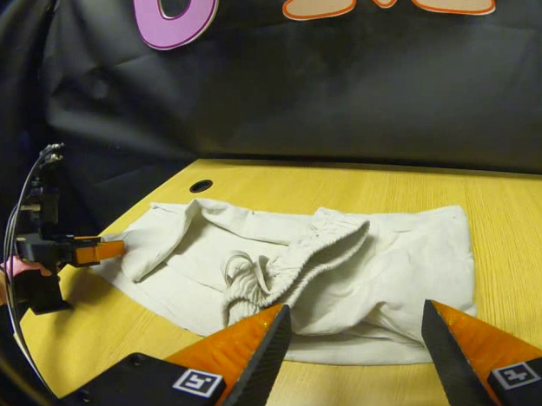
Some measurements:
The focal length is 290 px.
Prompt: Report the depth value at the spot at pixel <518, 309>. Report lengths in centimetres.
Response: about 19.2 centimetres

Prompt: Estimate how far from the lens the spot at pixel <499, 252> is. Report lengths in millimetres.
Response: about 269 millimetres

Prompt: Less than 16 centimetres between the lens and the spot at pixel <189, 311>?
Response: no

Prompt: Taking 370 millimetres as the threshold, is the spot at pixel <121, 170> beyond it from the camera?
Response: yes

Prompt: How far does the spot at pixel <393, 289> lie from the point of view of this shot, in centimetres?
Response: about 20.9 centimetres

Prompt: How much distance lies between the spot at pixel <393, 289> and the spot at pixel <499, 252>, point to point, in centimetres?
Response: about 20.2 centimetres

